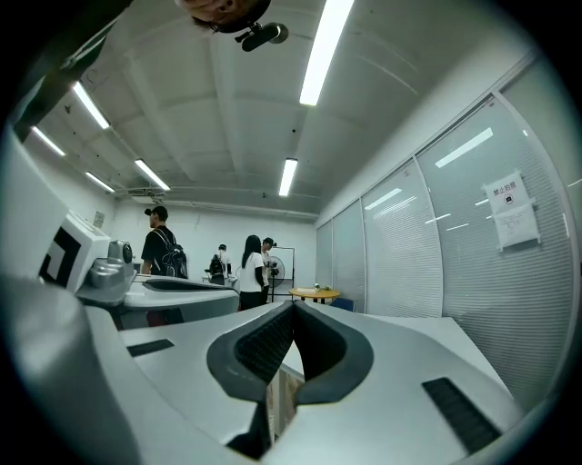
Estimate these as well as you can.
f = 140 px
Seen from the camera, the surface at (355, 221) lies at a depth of 2.306 m.
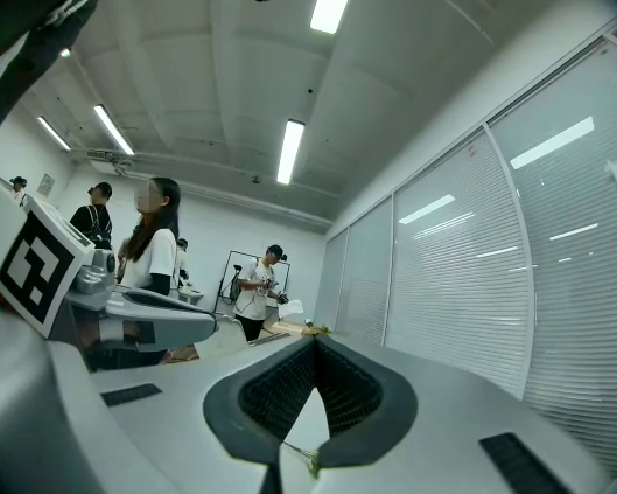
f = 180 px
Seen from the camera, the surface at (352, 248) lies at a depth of 2.481 m.
